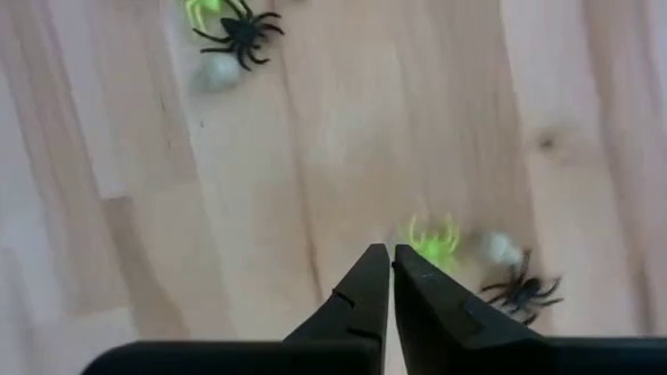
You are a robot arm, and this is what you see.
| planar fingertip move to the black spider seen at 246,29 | 5.6 cm to the left and 6.9 cm up |
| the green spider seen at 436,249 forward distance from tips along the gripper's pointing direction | 4.1 cm |
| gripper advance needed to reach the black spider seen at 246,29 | 6.5 cm |
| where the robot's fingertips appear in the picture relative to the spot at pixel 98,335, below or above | above |
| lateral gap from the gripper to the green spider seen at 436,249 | 2.1 cm to the right |
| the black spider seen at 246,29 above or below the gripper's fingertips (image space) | above |
